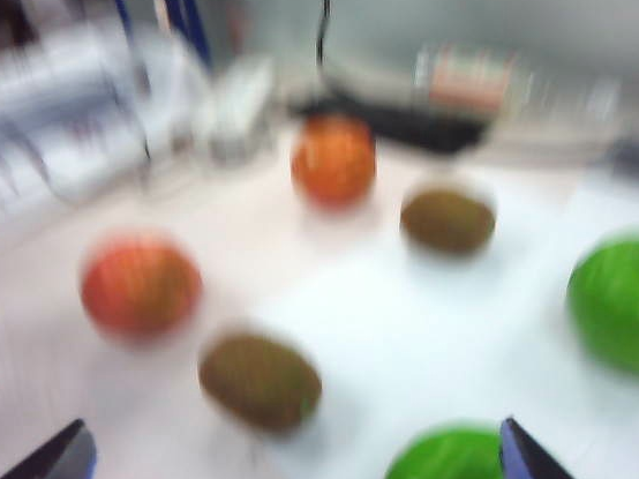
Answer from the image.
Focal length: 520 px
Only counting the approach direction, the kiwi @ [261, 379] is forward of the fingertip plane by 12.4 cm.
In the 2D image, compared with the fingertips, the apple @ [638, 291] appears higher.
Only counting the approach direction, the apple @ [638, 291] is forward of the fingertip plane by 15.1 cm.
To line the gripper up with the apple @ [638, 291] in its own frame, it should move 15.6 cm to the right and 8.9 cm down.
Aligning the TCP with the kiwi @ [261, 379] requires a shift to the left.
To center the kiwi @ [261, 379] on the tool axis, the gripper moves 3.6 cm to the left and 12.8 cm down.
